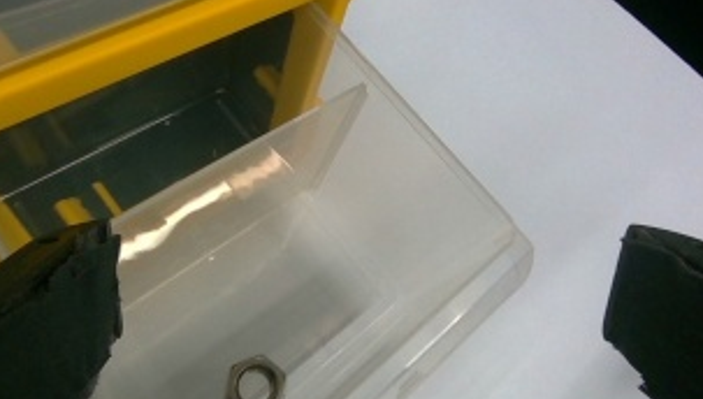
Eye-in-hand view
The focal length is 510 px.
From where this photo was taken, how far away is the surface at x=486, y=393?
1) 192.6 centimetres
2) 23.3 centimetres
3) 47.1 centimetres
4) 95.3 centimetres
Answer: 2
Camera distance of the surface at x=349, y=156?
1) 9.3 centimetres
2) 19.5 centimetres
Answer: 2
what depth is the surface at x=502, y=93 at
1) 33.1 centimetres
2) 108.5 centimetres
3) 59.9 centimetres
Answer: 1
From this vantage point, how far off is the surface at x=411, y=140?
1) 9.6 centimetres
2) 16.7 centimetres
Answer: 2
the surface at x=175, y=179 further than 51 centimetres from cam
1) No
2) Yes
Answer: 1
From this vantage point, how far off is the surface at x=189, y=124?
1) 6.4 centimetres
2) 12.1 centimetres
3) 43.7 centimetres
4) 23.0 centimetres
Answer: 4
